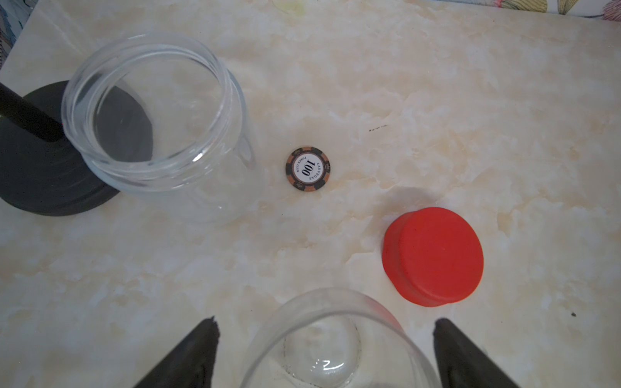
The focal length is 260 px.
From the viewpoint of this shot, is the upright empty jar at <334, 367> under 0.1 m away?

No

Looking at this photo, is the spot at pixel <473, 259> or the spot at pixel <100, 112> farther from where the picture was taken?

spot at pixel <473, 259>

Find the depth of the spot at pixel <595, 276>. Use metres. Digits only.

0.209

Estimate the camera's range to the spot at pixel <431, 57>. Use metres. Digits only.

0.274

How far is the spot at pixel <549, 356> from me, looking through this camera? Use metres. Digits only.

0.191

